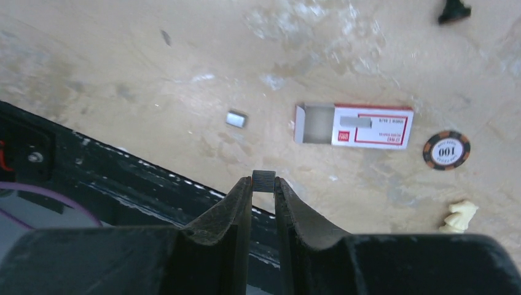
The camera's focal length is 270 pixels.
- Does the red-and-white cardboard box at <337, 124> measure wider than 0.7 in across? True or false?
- true
